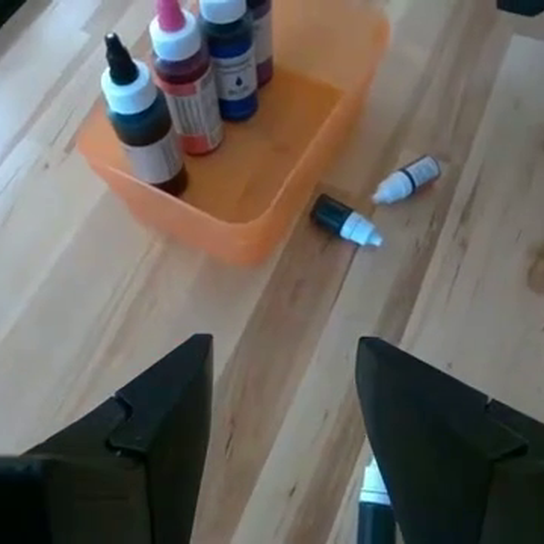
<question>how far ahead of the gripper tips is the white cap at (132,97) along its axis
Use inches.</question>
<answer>7.0</answer>
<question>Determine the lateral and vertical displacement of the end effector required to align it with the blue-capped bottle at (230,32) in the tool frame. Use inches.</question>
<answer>0.9 left and 3.7 up</answer>
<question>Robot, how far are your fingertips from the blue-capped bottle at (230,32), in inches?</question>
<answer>9.9</answer>
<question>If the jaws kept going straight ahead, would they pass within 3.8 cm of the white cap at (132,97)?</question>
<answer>no</answer>
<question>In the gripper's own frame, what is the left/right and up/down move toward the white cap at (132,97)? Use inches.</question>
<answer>2.8 left and 2.2 up</answer>
